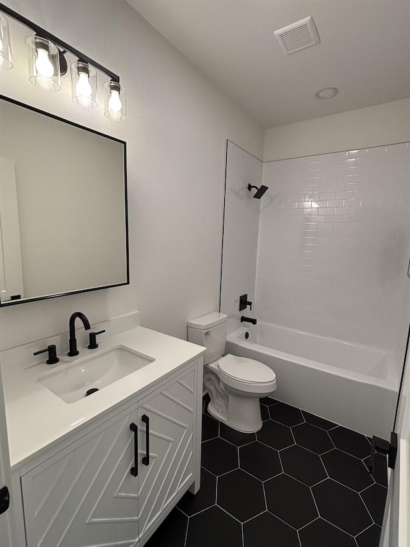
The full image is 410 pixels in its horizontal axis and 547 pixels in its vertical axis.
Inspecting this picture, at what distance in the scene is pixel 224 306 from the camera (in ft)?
8.71

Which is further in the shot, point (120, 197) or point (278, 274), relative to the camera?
point (278, 274)

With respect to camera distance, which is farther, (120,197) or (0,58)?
(120,197)

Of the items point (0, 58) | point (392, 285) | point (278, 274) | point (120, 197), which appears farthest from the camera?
point (278, 274)

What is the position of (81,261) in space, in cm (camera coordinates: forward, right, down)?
(134, -62, -6)

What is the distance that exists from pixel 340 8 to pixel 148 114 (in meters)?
1.16

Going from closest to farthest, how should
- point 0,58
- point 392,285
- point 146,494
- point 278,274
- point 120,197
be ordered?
point 0,58
point 146,494
point 120,197
point 392,285
point 278,274

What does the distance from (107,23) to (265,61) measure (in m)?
1.05

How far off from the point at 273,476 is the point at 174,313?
122cm

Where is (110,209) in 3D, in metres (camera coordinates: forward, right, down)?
(1.45, -0.51, -0.35)

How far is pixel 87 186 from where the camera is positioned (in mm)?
1338

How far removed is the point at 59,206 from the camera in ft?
4.05

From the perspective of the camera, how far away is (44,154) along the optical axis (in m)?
1.16

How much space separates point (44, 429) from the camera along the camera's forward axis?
0.83m

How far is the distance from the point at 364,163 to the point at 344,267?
99 cm

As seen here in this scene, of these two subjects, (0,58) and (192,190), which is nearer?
(0,58)

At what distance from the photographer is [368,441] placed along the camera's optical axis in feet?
6.57

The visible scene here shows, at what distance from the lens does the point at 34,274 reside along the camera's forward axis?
1171 mm

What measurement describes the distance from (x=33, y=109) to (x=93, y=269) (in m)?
0.72

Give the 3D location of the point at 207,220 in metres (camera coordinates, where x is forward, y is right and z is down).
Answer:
(2.26, 0.02, -0.45)

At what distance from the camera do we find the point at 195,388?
4.66 ft

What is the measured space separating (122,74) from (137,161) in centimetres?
45

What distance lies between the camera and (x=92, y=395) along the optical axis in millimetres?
1010
